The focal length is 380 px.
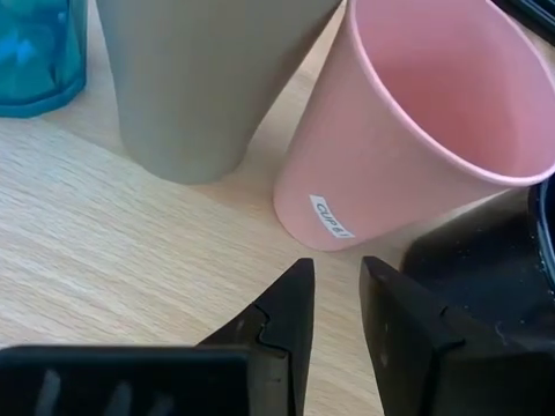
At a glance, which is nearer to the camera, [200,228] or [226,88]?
[226,88]

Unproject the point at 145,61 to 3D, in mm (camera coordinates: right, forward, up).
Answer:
(-38, 111, 42)

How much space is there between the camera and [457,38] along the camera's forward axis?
0.132 m

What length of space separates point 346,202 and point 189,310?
0.079 metres

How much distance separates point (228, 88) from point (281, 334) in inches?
3.12

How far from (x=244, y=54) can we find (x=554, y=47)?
559 millimetres

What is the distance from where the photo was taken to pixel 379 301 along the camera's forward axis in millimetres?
81

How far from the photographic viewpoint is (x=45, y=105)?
0.165m

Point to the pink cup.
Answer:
[428,128]

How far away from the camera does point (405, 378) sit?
6.8 cm

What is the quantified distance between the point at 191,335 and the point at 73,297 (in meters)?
0.046

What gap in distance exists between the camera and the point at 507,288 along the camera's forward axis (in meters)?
0.124

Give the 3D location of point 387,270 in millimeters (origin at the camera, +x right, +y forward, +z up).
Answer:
(28, 92, -16)

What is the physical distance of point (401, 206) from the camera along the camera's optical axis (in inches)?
4.67

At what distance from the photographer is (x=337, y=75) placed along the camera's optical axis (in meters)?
0.106

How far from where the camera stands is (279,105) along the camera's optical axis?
0.215m

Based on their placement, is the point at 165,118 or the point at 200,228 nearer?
the point at 165,118

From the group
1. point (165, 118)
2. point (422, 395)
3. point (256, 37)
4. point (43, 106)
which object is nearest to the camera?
point (422, 395)
